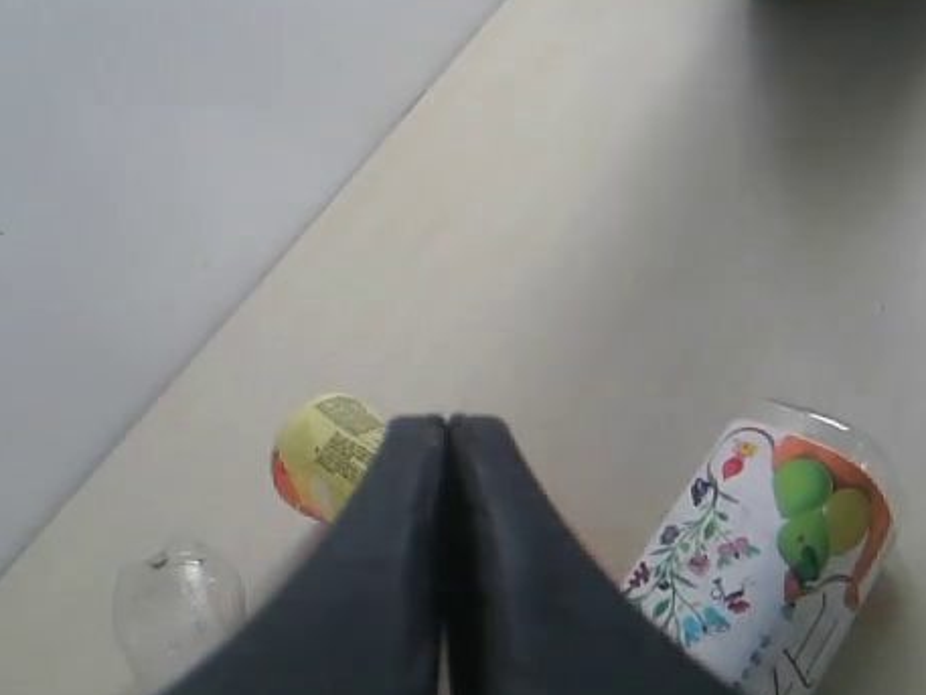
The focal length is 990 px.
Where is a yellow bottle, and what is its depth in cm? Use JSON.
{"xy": [327, 450], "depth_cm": 49.0}
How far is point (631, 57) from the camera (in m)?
0.77
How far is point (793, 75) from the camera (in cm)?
64.5
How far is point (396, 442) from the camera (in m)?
0.11
